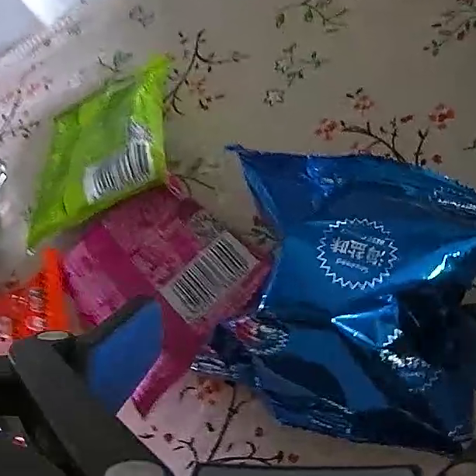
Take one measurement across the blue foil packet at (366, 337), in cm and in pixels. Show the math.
Actual span: about 8.3 cm
Edges: (352, 440), (391, 159)
Apparent span = sqrt((391 - 352)^2 + (440 - 159)^2) = 284 px
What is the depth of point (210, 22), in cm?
28.4
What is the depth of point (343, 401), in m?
0.150
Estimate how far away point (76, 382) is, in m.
0.076
